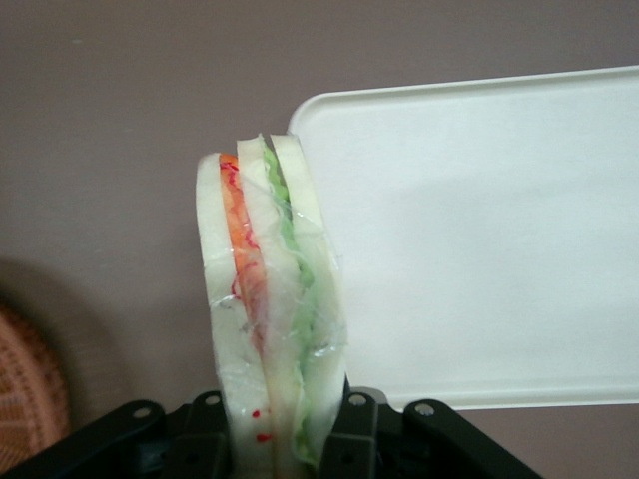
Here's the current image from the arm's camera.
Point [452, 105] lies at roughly 31 centimetres from the camera.
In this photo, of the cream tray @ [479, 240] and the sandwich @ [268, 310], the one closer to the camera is the sandwich.
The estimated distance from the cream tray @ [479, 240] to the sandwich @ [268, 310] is 24 centimetres.
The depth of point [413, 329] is 32 centimetres.
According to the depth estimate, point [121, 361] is 34 centimetres from the camera.
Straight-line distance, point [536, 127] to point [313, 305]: 27 centimetres.
